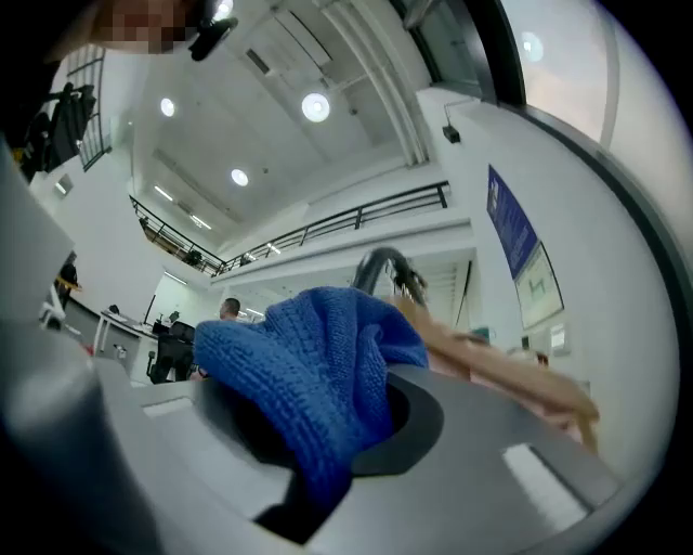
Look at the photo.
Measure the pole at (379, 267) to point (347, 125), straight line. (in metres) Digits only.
4.29
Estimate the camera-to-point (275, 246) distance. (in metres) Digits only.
3.75
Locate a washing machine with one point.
not in this picture
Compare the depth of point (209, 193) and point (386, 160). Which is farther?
point (209, 193)
